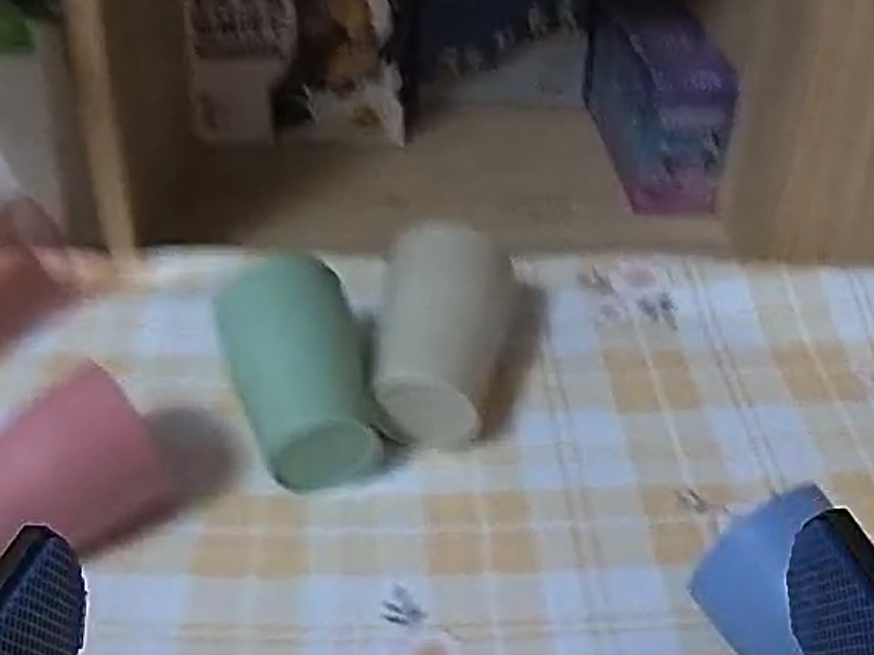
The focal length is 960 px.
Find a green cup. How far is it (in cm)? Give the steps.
Location: (292, 341)
Opposite edges: (266, 258), (337, 486)
Span in pixels = sqrt((337 - 266)^2 + (486 - 258)^2) = 239 px
Physical span: about 12.0 cm
Distance = focal length * physical span / span in pixels = 960 * 12.0 / 239 = 48.2 cm
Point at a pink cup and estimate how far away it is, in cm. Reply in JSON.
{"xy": [77, 467], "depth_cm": 38.3}
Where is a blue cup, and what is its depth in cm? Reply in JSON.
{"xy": [737, 578], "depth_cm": 34.9}
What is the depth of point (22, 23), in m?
0.440
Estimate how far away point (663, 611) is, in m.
0.394
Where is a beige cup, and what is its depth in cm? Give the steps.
Location: (446, 293)
Opposite edges: (378, 325), (502, 346)
Span in pixels = sqrt((502 - 378)^2 + (346 - 325)^2) = 126 px
Physical span: about 6.4 cm
Distance = focal length * physical span / span in pixels = 960 * 6.4 / 126 = 48.8 cm
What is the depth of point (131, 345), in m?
0.531
